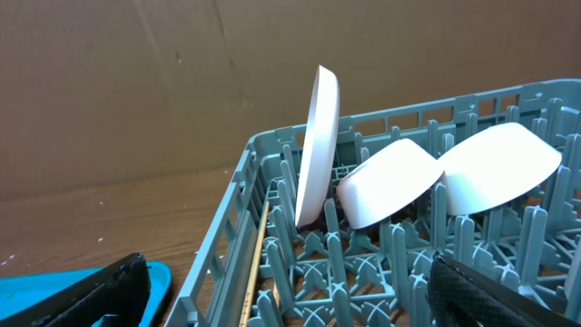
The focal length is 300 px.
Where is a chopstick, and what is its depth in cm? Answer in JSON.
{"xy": [256, 263], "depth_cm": 33.1}
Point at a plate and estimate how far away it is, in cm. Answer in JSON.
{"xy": [317, 144], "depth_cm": 25.9}
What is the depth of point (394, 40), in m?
0.528
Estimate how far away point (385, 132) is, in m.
0.471
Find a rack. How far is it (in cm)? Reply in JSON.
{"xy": [227, 237], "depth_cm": 30.2}
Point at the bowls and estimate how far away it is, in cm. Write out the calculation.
Position in the image: (390, 182)
Endpoints: (344, 210), (429, 154)
Span in pixels = √((429 - 344)² + (210 - 154)²) = 102 px
Real span ≈ 10.2 cm
Distance from the camera = focal length × real span / span in pixels = 300 × 10.2 / 102 = 30.0 cm
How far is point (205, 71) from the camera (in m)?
0.578
